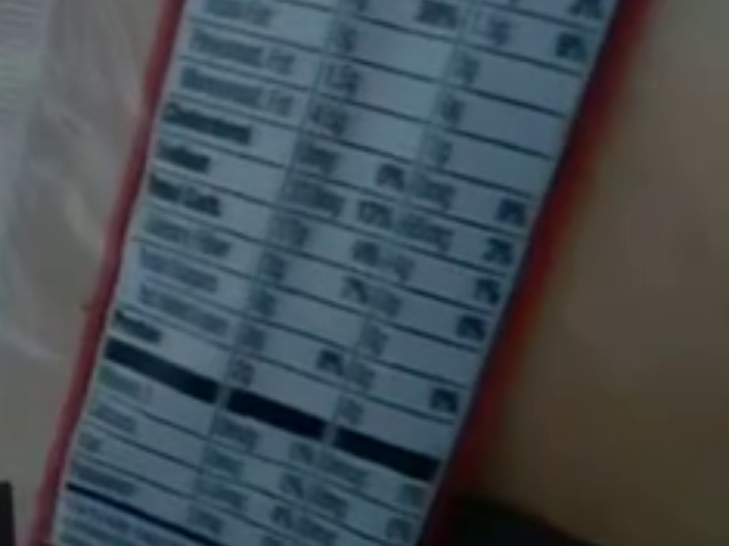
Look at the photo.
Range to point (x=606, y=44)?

9.8 centimetres

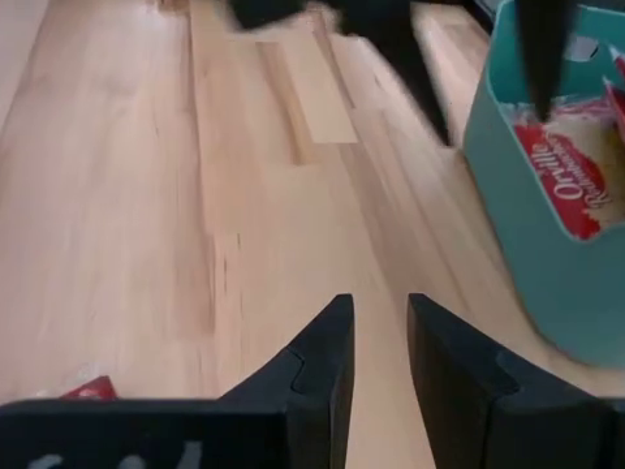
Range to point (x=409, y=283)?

28.1 centimetres

